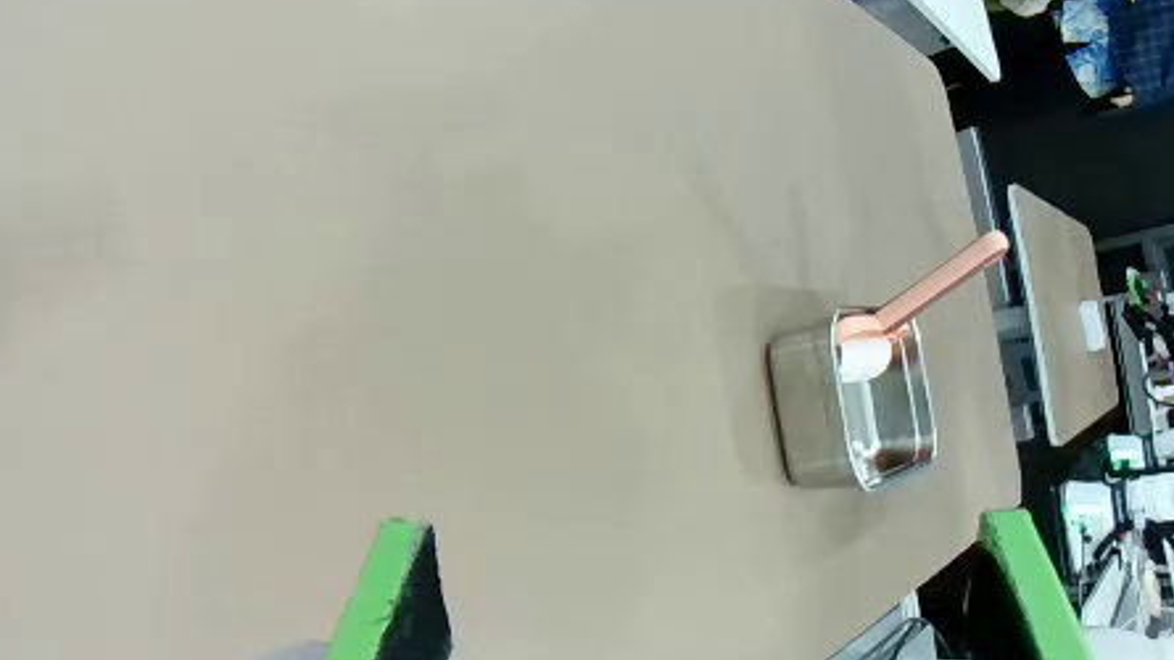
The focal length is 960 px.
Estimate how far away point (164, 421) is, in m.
0.29
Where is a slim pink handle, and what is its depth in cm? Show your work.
Position in the image: (988, 252)
Edges: (879, 323), (1005, 238)
Apparent size = √((1005 − 879)² + (323 − 238)²) = 152 px
Physical size ≈ 11.0 cm
Distance = focal length × physical size / apparent size = 960 × 11.0 / 152 = 69.5 cm
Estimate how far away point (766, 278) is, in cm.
68.1
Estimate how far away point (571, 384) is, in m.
0.48
